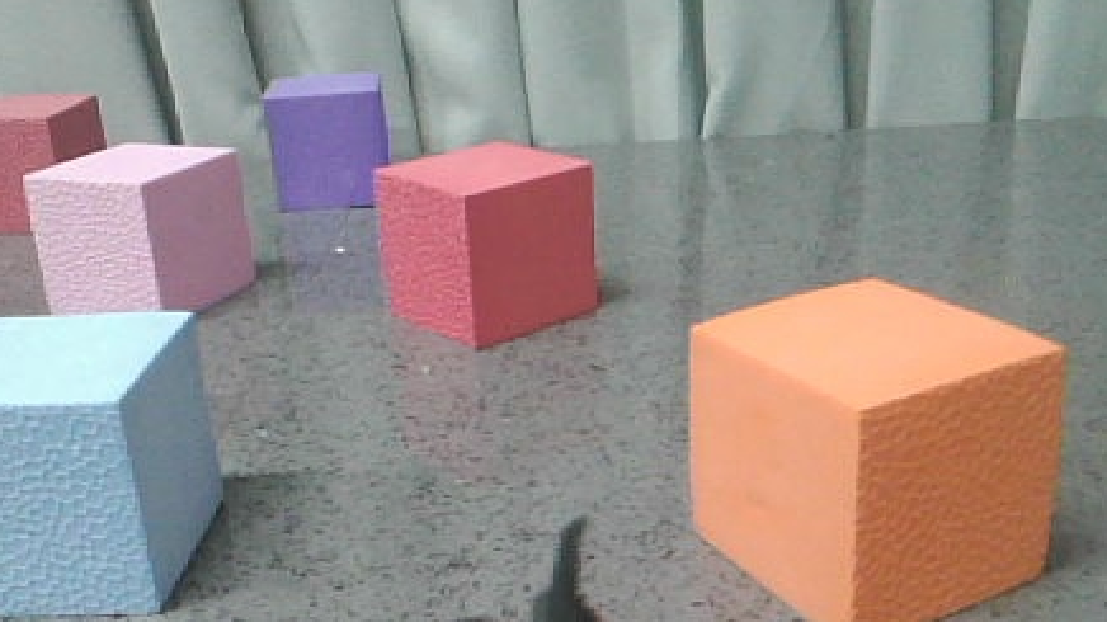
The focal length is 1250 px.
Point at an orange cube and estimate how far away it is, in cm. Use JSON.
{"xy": [874, 450], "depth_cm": 26.1}
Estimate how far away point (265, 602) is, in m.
0.31
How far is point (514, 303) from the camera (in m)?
0.47
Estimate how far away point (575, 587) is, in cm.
12.2
